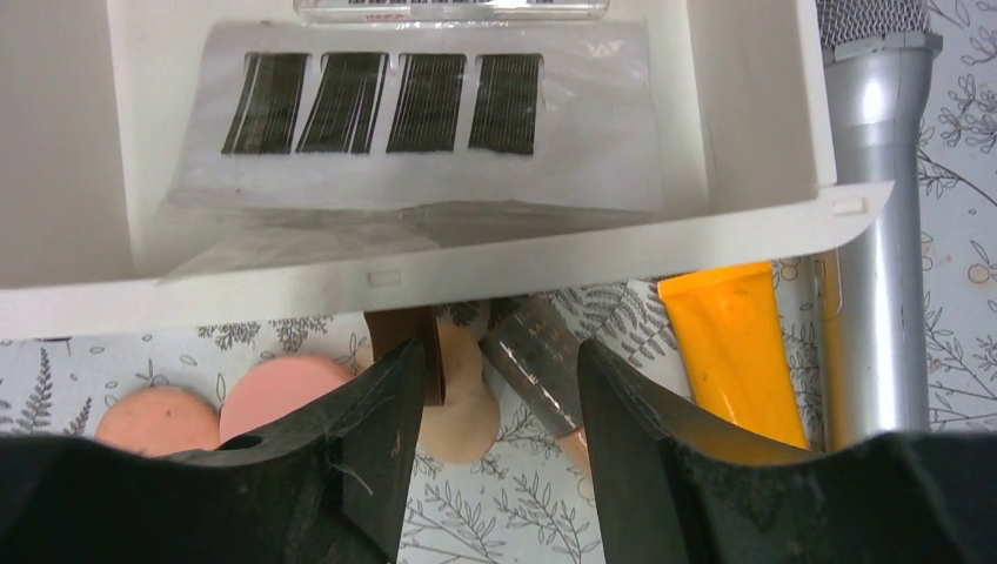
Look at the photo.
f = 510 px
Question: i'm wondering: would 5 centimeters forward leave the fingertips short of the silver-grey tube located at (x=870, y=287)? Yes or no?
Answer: no

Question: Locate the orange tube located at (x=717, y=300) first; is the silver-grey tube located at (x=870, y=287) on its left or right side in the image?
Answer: right

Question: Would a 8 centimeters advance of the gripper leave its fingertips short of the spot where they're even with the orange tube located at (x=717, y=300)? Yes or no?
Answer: no

